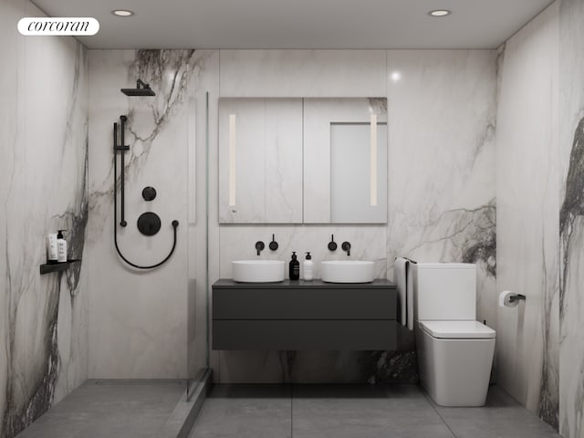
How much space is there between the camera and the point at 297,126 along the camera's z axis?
168 inches

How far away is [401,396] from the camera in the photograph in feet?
13.0

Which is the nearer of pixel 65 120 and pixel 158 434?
pixel 158 434

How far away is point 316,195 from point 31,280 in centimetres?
192

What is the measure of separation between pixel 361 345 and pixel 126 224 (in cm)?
182

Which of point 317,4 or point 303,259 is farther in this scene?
point 303,259

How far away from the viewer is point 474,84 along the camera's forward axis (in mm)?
4293

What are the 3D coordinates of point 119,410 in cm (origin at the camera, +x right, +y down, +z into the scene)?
(-103, 114, 363)

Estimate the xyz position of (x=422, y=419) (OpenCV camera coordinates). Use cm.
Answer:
(75, 116, 352)

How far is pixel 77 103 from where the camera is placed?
406 cm

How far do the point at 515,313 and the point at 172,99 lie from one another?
108 inches

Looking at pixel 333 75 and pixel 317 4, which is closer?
pixel 317 4

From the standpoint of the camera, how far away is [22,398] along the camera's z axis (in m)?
3.23

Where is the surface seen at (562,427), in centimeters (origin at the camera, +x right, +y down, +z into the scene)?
(144, 111, 323)

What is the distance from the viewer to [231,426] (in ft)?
11.2

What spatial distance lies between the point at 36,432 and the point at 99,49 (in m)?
2.55

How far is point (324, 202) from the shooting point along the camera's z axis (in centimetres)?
427

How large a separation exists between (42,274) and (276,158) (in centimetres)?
171

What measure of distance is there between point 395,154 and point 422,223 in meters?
0.52

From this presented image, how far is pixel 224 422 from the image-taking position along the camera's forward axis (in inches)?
136

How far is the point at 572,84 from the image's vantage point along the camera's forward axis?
3174 millimetres
